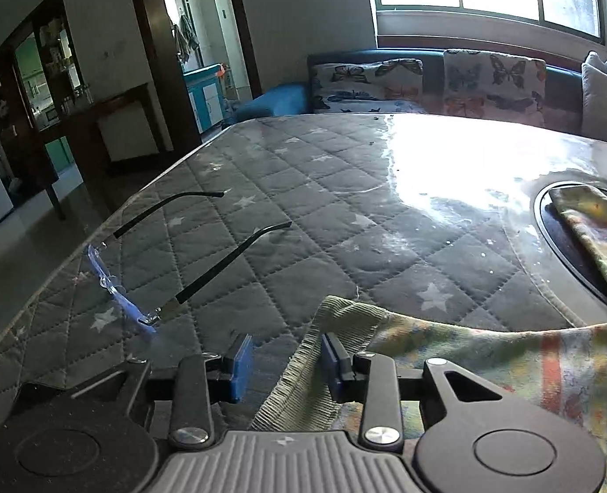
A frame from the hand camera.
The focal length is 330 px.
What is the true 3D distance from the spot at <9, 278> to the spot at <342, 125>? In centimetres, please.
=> The vector from the spot at <9, 278> to the spot at <342, 125> has a length of 254.2 cm.
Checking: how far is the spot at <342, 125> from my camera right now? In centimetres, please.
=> The range from the camera to the spot at <342, 125> is 51.6 cm.
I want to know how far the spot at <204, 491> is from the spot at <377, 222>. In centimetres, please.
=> Between the spot at <204, 491> and the spot at <377, 222>, the distance is 25.1 cm.
